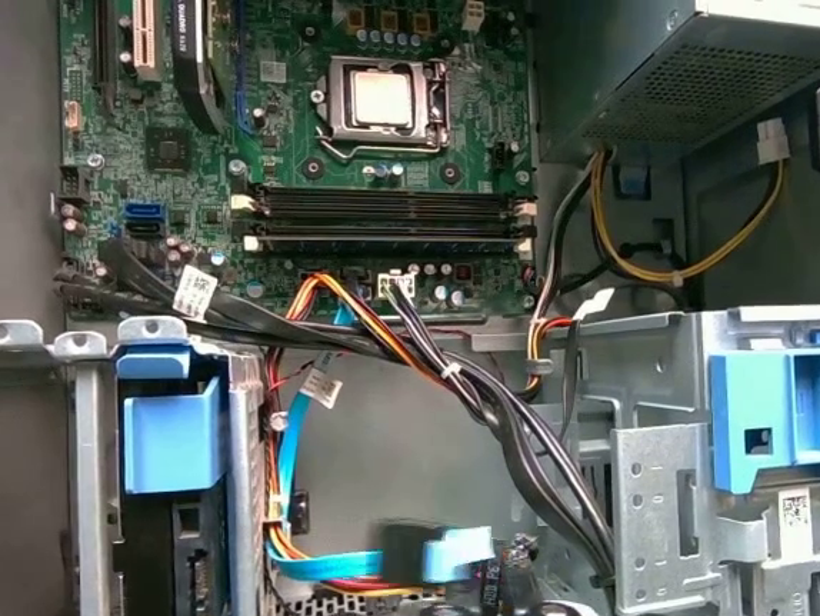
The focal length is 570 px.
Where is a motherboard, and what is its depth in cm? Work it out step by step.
Pixel: (265, 143)
Edge pixels: (62, 160), (532, 160)
Size in pixels = 532 - 62 = 470 px
True size ≈ 24.6 cm
Depth = focal length × true size / size in pixels = 570 × 24.6 / 470 = 29.8 cm
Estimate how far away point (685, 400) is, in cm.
20.1
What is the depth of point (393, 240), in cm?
28.1
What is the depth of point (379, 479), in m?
0.33
